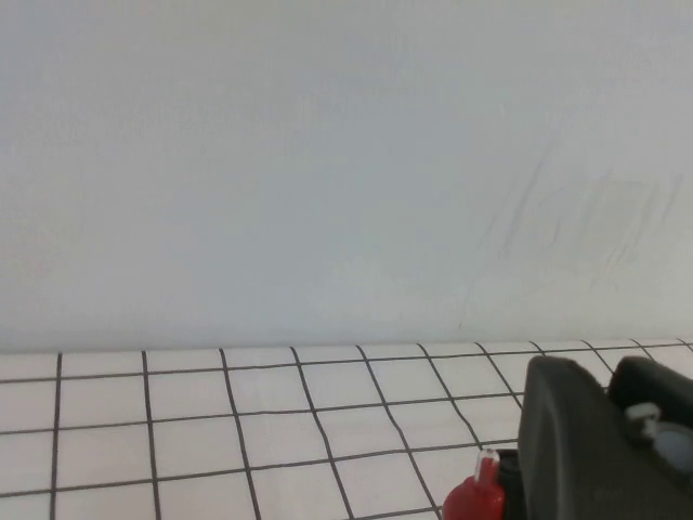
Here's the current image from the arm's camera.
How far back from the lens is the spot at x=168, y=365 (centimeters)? 42.9 cm.
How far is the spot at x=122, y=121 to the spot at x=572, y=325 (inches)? 14.6 in.
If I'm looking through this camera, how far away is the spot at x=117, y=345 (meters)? 0.427 m.
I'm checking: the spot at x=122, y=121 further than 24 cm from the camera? Yes.
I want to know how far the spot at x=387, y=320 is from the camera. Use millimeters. 474 mm.
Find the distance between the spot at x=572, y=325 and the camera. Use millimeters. 527 mm.
